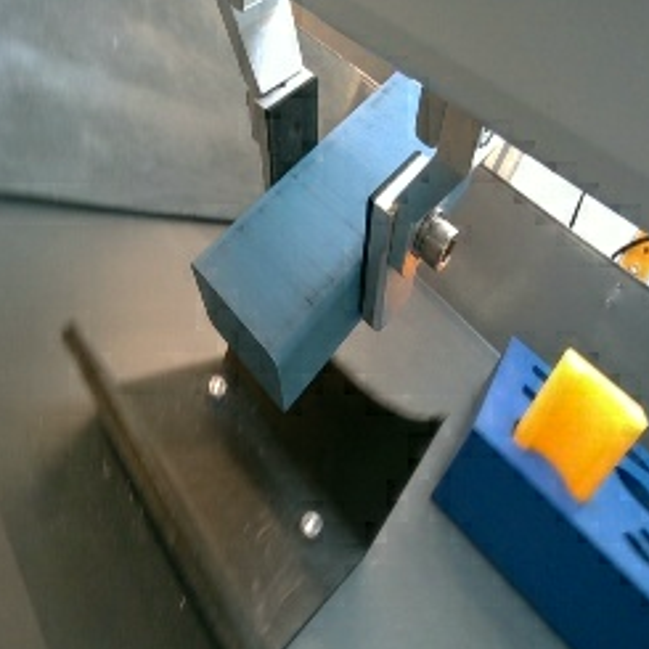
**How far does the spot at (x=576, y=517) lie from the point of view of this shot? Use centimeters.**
23.8 centimeters

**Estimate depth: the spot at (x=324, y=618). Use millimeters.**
178 millimeters

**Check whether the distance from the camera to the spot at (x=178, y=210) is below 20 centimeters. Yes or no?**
no

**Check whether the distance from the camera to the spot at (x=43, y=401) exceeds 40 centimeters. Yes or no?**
no

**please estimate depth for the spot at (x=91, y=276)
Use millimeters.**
252 millimeters

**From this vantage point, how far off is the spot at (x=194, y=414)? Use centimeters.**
20.9 centimeters

